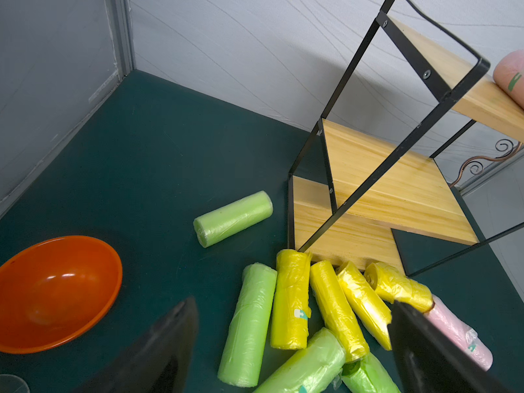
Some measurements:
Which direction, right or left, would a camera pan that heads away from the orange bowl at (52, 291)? right
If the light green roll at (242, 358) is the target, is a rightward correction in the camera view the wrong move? yes
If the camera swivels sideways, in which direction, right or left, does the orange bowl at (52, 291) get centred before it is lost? left
